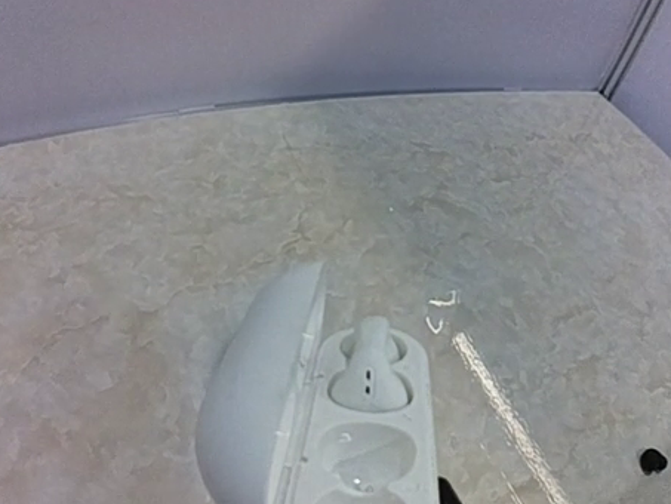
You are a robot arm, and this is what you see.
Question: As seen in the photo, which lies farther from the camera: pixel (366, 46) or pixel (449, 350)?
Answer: pixel (366, 46)

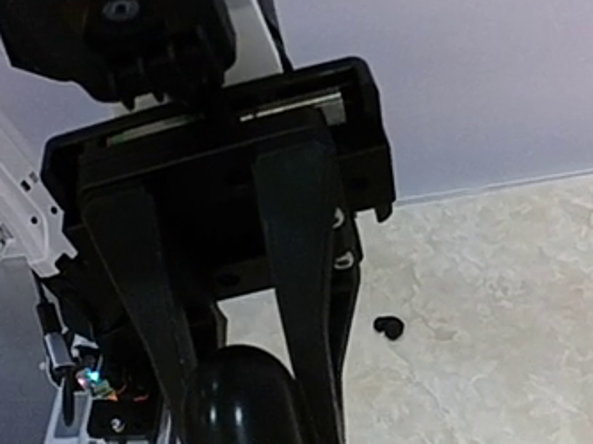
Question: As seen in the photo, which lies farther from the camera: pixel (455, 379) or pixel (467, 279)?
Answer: pixel (467, 279)

